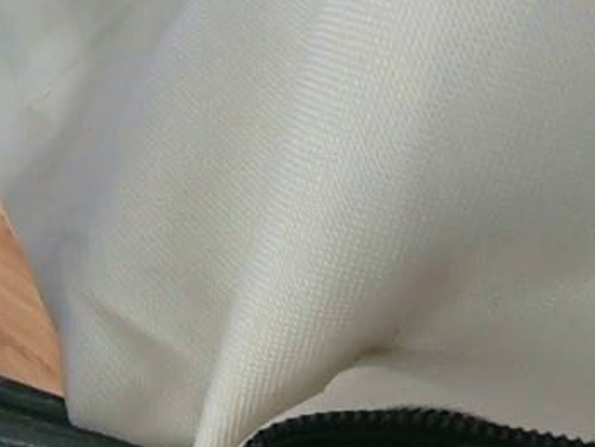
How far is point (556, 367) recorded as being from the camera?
0.404 ft

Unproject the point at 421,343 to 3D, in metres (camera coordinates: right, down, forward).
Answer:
(0.023, 0.022, 0.133)

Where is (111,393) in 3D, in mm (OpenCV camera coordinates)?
(-34, 32, 142)

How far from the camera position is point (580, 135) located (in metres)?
0.12

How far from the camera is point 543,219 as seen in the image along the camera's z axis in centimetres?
12.1

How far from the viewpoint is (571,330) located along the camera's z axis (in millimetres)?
122

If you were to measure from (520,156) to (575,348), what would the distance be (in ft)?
0.12

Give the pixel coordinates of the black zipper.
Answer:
(449, 434)

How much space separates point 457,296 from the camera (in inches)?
5.11

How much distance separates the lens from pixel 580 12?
11.2 cm

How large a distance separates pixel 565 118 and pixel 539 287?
0.098 ft

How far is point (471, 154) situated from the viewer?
121mm

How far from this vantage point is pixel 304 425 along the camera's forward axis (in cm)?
9.4
